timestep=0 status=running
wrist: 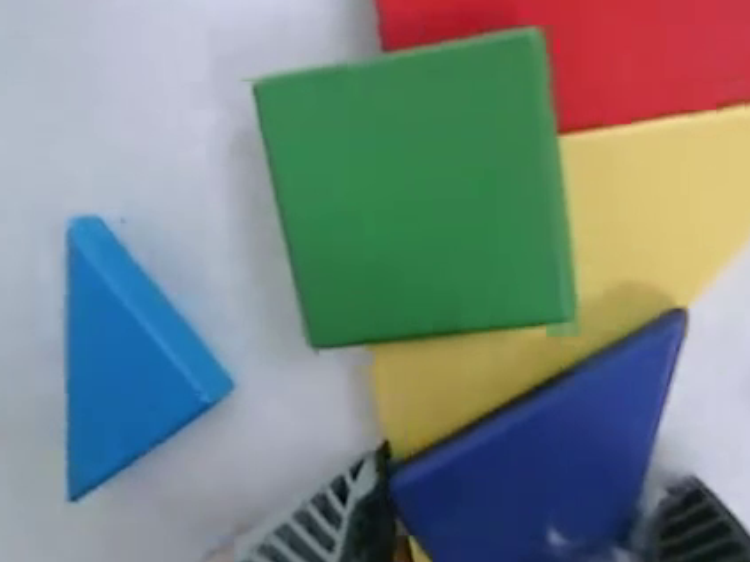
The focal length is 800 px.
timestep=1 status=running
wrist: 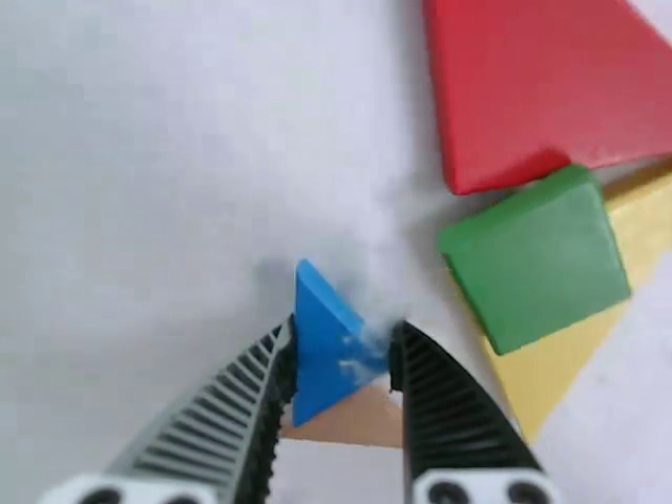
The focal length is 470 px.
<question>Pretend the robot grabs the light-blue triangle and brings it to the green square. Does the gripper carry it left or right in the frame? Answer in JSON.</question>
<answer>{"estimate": "right"}</answer>
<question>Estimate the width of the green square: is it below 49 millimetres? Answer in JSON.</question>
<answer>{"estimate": true}</answer>
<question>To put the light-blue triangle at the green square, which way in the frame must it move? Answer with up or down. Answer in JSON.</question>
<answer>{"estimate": "up"}</answer>
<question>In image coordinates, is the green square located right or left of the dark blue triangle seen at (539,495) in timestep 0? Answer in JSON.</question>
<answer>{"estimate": "left"}</answer>
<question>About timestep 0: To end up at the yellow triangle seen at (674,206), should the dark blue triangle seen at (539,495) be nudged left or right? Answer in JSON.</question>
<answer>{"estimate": "right"}</answer>
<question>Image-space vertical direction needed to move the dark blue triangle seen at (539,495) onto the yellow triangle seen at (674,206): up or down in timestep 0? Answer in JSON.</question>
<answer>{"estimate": "up"}</answer>
